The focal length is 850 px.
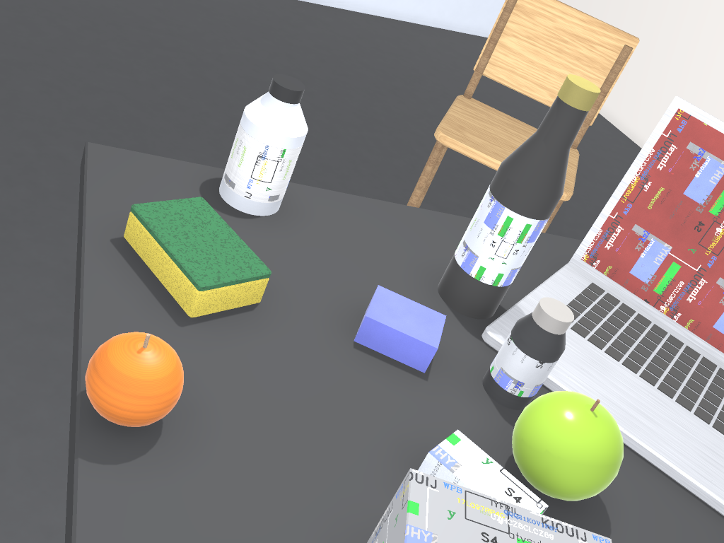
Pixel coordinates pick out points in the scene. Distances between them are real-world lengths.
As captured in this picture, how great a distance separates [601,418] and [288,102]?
0.375 metres

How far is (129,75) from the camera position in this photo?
3091 millimetres

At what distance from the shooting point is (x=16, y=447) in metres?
1.652

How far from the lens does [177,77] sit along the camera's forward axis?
126.81 inches

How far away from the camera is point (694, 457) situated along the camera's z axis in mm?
722

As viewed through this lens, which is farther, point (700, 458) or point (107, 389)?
point (700, 458)

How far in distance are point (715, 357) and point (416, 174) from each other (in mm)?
2470

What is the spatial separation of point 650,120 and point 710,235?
3947mm

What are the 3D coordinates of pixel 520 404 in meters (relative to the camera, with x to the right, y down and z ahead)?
(0.130, 0.110, 0.702)

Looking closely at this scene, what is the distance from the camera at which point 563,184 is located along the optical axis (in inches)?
28.86

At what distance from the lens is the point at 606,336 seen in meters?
0.831

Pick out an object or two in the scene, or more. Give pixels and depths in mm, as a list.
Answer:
- block (401,329): 689 mm

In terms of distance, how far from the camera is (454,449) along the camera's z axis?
1.948 feet

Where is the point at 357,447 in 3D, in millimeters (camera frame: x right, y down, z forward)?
(-3, 124, 604)

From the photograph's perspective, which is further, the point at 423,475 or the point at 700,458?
the point at 700,458

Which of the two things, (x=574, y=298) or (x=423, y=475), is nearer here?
(x=423, y=475)

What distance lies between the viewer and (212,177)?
2.717 ft

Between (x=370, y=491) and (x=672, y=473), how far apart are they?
28.2cm
